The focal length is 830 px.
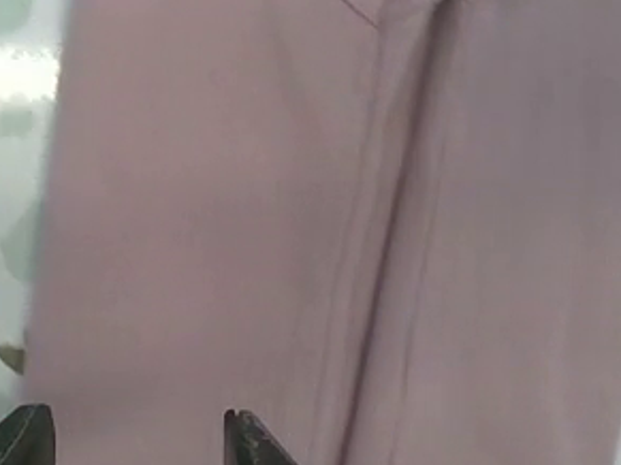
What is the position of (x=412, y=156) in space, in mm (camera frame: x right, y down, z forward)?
(28, -21, 244)

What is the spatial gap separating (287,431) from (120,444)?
48 mm

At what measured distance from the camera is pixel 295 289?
9.11 inches

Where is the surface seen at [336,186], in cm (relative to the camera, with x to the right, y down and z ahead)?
(0.6, -1.2, 23.4)

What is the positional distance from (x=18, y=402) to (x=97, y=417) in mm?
21

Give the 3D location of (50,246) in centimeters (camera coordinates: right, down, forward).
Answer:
(-6.5, 0.3, 20.2)

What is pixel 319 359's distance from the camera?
0.775ft

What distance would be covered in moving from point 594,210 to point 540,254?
23 mm

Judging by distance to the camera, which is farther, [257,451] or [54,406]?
[54,406]

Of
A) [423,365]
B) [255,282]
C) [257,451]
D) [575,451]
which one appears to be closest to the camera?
[257,451]

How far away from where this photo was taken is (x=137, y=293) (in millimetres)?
212

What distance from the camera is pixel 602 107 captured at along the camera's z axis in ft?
0.890

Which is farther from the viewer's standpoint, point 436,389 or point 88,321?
point 436,389

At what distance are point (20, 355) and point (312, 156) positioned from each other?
0.094 metres

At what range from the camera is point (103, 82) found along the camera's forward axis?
0.673 ft

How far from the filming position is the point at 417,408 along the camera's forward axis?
0.251 meters

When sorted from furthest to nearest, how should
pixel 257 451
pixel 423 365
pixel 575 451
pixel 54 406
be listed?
pixel 575 451
pixel 423 365
pixel 54 406
pixel 257 451

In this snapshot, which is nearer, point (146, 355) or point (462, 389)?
point (146, 355)

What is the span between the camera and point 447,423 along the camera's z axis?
10.08 inches

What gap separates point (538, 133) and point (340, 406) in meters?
0.101

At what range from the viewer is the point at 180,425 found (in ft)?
0.720

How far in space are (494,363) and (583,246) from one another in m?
0.047

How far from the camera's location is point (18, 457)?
10.7 cm
